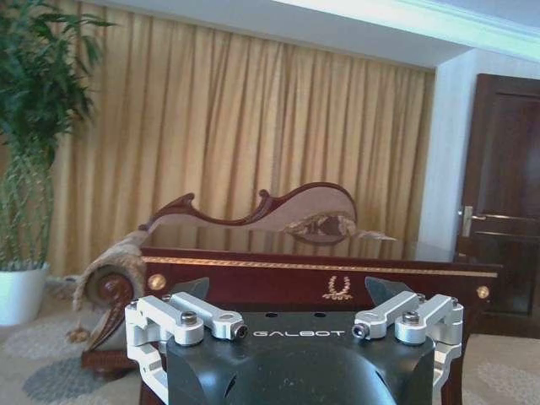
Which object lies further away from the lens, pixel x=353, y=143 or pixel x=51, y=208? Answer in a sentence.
Of pixel x=353, y=143 and pixel x=51, y=208, the more distant from the viewpoint is pixel x=353, y=143.

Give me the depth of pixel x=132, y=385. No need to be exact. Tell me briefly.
The camera's distance to pixel x=132, y=385 comes out to 158 cm.

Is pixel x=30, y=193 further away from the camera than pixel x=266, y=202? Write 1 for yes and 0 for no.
0

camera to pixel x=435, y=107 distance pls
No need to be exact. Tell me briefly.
The distance between the lens and pixel x=435, y=107 is 301 cm.

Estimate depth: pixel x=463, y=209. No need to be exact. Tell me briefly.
The camera is separated from pixel x=463, y=209 by 259 cm.

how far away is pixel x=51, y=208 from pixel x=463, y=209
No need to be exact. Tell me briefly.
The straight-line distance between pixel x=463, y=209 and pixel x=51, y=208 is 300 cm.

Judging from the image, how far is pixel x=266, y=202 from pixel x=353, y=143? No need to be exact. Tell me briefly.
The distance from pixel x=266, y=202 to pixel x=353, y=143 is 129 cm.

